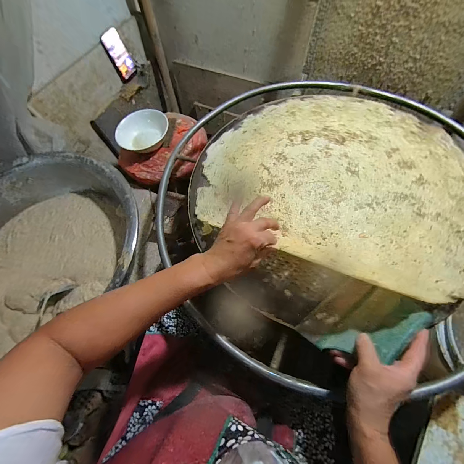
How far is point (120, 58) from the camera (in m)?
0.870
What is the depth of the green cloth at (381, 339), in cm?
33.6
